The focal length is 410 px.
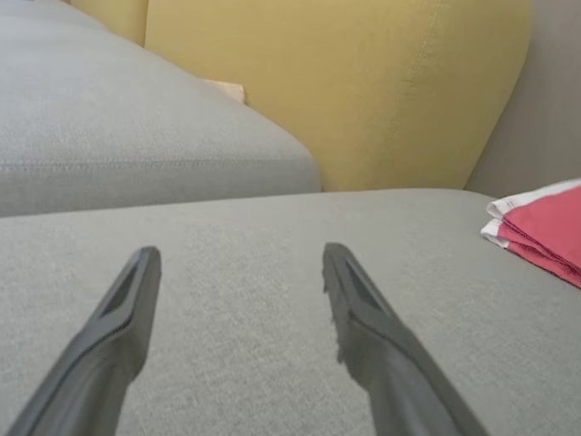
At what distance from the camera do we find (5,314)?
17.0 centimetres

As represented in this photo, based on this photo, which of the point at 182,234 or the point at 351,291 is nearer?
the point at 351,291

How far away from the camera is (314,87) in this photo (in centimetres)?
76.8

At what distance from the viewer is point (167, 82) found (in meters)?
0.756

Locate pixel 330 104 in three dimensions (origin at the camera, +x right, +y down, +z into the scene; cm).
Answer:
(6.9, -20.1, 74.1)

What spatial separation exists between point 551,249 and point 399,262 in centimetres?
16.8

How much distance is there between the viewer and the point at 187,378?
0.547 ft

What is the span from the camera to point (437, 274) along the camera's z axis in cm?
31.1

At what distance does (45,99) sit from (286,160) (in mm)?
354

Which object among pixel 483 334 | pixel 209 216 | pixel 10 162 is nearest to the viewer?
pixel 483 334

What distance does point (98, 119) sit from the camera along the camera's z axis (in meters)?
0.505

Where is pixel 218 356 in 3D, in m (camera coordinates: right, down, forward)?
(-0.032, 0.062, 0.182)

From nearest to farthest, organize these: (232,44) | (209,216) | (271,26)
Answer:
(209,216), (271,26), (232,44)

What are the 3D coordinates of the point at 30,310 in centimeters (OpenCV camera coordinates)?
(-12.0, 4.3, 17.5)

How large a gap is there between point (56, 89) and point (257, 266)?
18.61 inches

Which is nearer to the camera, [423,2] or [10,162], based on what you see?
[10,162]

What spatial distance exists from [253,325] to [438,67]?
568 mm

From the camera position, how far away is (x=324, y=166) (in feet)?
2.498

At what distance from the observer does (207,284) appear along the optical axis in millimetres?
228

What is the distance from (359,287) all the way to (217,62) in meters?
1.038

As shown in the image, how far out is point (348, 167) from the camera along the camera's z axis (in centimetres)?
72.7

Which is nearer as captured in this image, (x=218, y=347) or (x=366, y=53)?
(x=218, y=347)

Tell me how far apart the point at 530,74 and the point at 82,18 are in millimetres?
1467
